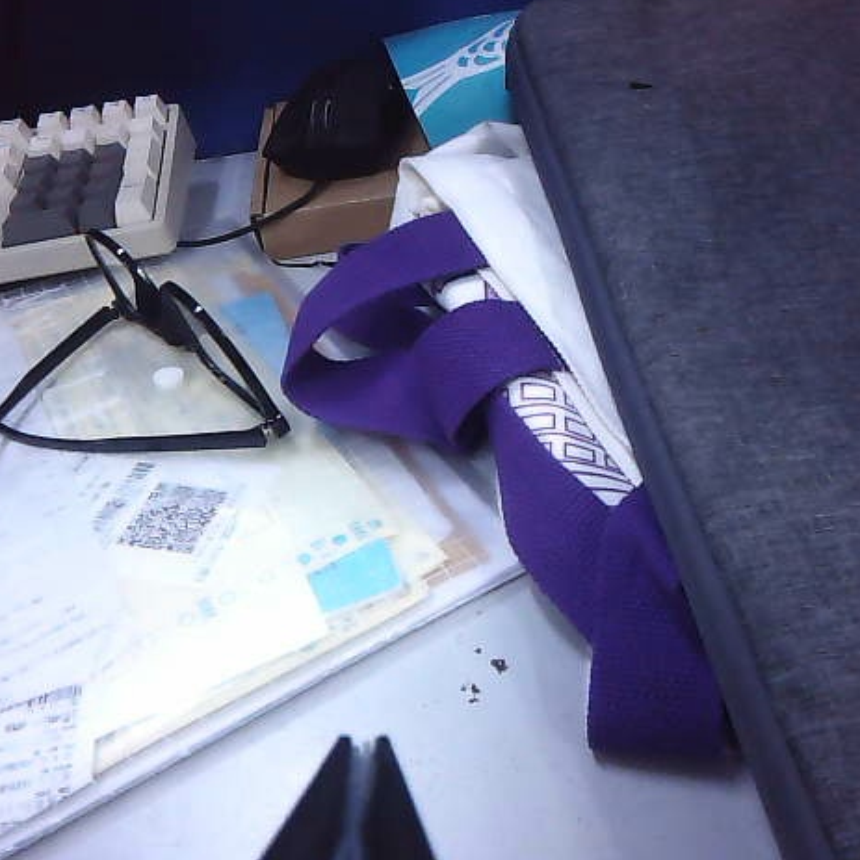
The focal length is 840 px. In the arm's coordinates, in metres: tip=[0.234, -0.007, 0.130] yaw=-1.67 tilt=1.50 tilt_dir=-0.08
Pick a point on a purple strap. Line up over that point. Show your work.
Purple strap: pixel (522, 454)
Where the gripper would land: below the image
Offset right in the image ≈ 0.020 m
Offset up in the image ≈ 0.146 m
Image right, in the arm's axes = (cos(yaw), sin(yaw)) = (cos(-1.67), sin(-1.67)) = (-0.099, -0.995)
Image up, in the arm's axes = (-sin(yaw), cos(yaw)) = (0.995, -0.099)
Move = offset right × image right + offset up × image up = 0.020 × (-0.099, -0.995) + 0.146 × (0.995, -0.099) = (0.143, -0.034) m
New position = tip + move = (0.234, -0.007) + (0.143, -0.034) = (0.377, -0.041) m
Distance to move = √(0.143² + (-0.034)²) = 0.147 m
Lined up already (within 0.02 m)? 0.147 ≥ 0.02, so no
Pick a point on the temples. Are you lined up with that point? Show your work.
Temples: pixel (78, 441)
Where the gripper would land: below the image
Offset right in the image ≈ -0.151 m
Offset up in the image ≈ 0.200 m
Image right, in the arm's axes = (cos(yaw), sin(yaw)) = (cos(-1.67), sin(-1.67)) = (-0.099, -0.995)
Image up, in the arm's axes = (-sin(yaw), cos(yaw)) = (0.995, -0.099)
Move = offset right × image right + offset up × image up = -0.151 × (-0.099, -0.995) + 0.200 × (0.995, -0.099) = (0.214, 0.130) m
New position = tip + move = (0.234, -0.007) + (0.214, 0.130) = (0.448, 0.123) m
Distance to move = √(0.214² + 0.130²) = 0.250 m
Lined up (within 0.02 m)? 0.250 ≥ 0.02, so no
